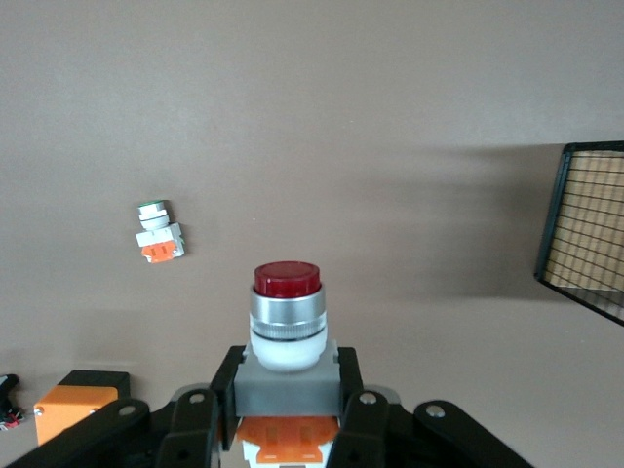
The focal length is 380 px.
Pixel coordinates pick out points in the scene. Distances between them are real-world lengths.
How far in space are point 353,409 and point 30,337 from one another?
486 mm

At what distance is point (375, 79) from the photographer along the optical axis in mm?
389

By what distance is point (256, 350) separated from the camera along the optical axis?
13.3 cm

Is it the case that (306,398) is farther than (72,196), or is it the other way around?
(72,196)

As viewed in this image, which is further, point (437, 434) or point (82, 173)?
point (82, 173)

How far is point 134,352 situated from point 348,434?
0.433m

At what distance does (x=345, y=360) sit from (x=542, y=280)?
0.381m

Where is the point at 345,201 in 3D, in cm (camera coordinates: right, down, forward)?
(3.4, -4.1, 41.6)

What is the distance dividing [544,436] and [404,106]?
0.459m

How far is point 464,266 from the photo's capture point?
17.20 inches

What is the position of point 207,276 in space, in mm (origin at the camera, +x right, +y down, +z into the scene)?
(-123, 44, 432)

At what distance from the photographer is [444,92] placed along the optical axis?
39.3 cm

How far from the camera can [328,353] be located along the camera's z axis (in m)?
0.142

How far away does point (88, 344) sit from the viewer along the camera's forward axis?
1.467 ft

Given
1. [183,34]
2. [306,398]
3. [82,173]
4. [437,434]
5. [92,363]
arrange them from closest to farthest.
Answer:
[437,434]
[306,398]
[183,34]
[82,173]
[92,363]

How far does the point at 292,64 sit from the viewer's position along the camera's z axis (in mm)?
384

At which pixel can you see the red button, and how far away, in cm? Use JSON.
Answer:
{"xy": [287, 318], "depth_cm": 12.6}

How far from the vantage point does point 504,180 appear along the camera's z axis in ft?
1.364
